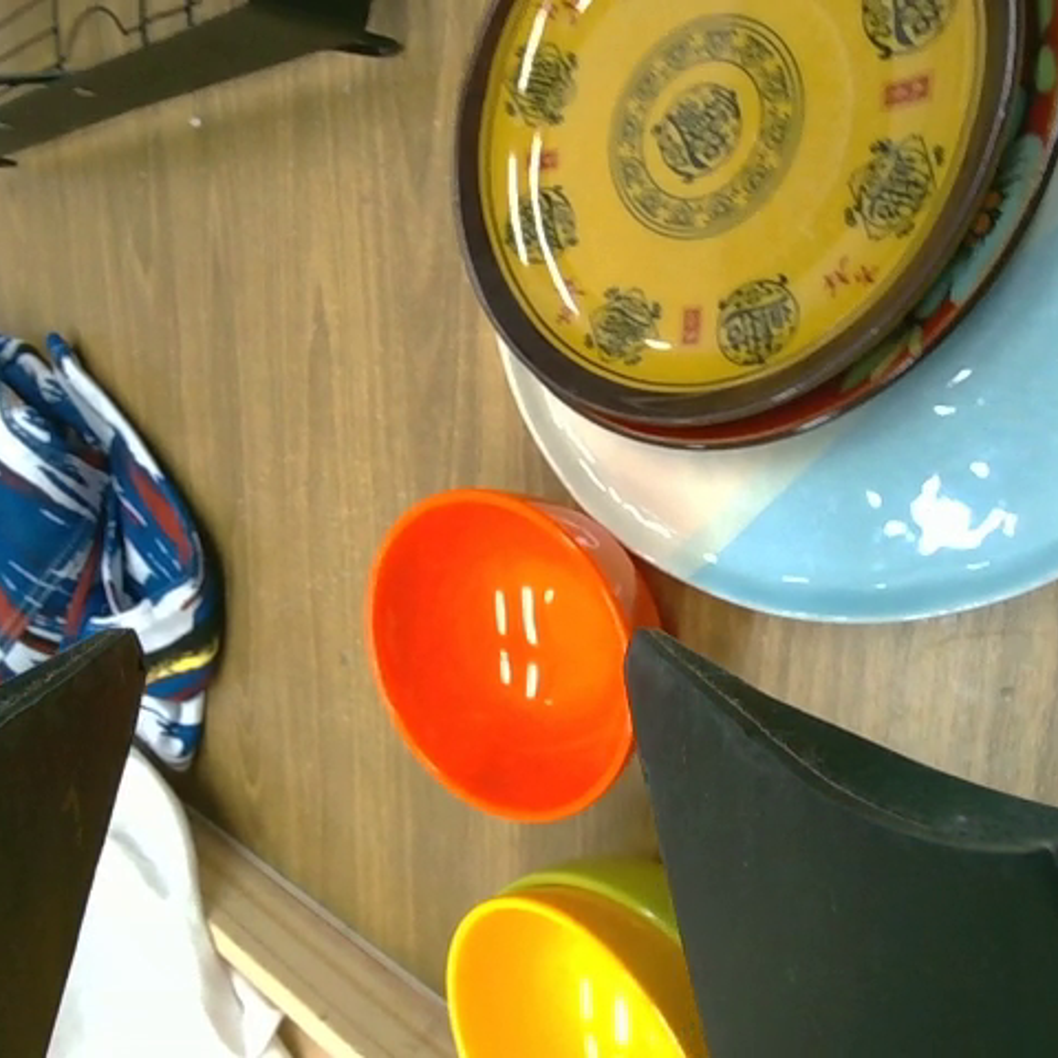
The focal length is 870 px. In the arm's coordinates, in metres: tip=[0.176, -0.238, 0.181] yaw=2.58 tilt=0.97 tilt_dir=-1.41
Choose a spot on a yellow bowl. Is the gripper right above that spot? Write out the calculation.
Yellow bowl: pixel (556, 970)
Spot straight below the gripper: (749, 528)
Gap right in the image ≈ -0.044 m
Gap up in the image ≈ -0.156 m
Image right, in the arm's axes = (cos(yaw), sin(yaw)) = (cos(2.58), sin(2.58)) = (-0.846, 0.533)
Image up, in the arm's axes = (-sin(yaw), cos(yaw)) = (-0.533, -0.846)
Move = gap right * image right + gap up * image up = -0.044 * (-0.846, 0.533) + (-0.156) * (-0.533, -0.846) = (0.120, 0.109) m
Target = tip + move = (0.176, -0.238) + (0.120, 0.109) = (0.296, -0.129) m
Length of the move = sqrt(0.120^2 + 0.109^2) = 0.162 m
Lined up (within 0.02 m)? 0.162 >= 0.02, so no
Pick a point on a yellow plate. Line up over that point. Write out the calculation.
Yellow plate: pixel (713, 197)
Spot straight below the gripper: (749, 528)
Gap right in the image ≈ -0.009 m
Gap up in the image ≈ 0.092 m
Image right, in the arm's axes = (cos(yaw), sin(yaw)) = (cos(2.58), sin(2.58)) = (-0.846, 0.533)
Image up, in the arm's axes = (-sin(yaw), cos(yaw)) = (-0.533, -0.846)
Move = gap right * image right + gap up * image up = -0.009 * (-0.846, 0.533) + 0.092 * (-0.533, -0.846) = (-0.041, -0.083) m
Target = tip + move = (0.176, -0.238) + (-0.041, -0.083) = (0.135, -0.321) m
Length of the move = sqrt((-0.041)^2 + (-0.083)^2) = 0.093 m
Lined up to begin with (within 0.02 m)? 0.093 >= 0.02, so no
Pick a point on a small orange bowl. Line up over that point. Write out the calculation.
Small orange bowl: pixel (508, 600)
Spot straight below the gripper: (749, 528)
Gap right in the image ≈ -0.080 m
Gap up in the image ≈ -0.035 m
Image right, in the arm's axes = (cos(yaw), sin(yaw)) = (cos(2.58), sin(2.58)) = (-0.846, 0.533)
Image up, in the arm's axes = (-sin(yaw), cos(yaw)) = (-0.533, -0.846)
Move = gap right * image right + gap up * image up = -0.080 * (-0.846, 0.533) + (-0.035) * (-0.533, -0.846) = (0.086, -0.013) m
Target = tip + move = (0.176, -0.238) + (0.086, -0.013) = (0.262, -0.251) m
Length of the move = sqrt(0.086^2 + (-0.013)^2) = 0.087 m
Lined up to begin with (within 0.02 m)? 0.087 >= 0.02, so no
